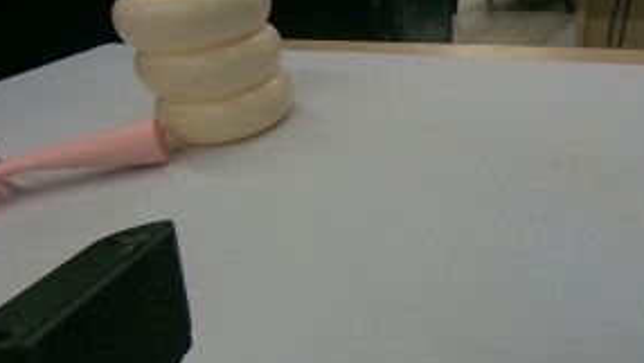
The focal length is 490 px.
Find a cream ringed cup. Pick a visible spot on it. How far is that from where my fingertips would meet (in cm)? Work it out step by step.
Where the fingertips would meet: at (432, 274), depth ≈ 11.2 cm
Cream ringed cup: at (210, 52), depth ≈ 31.3 cm
Ahead = object depth - fingertip depth = 31.3 - 11.2 = 20.1 cm
Right of the fingertips ≈ -12.6 cm
Down from the fingertips ≈ -13.0 cm
Distance = √(ahead² + right² + down²) = √(20.1² + (-12.6)² + (-13.0)²) = 27.1 cm
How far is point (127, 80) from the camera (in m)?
0.517
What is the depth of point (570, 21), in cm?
292.7
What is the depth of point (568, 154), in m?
0.273
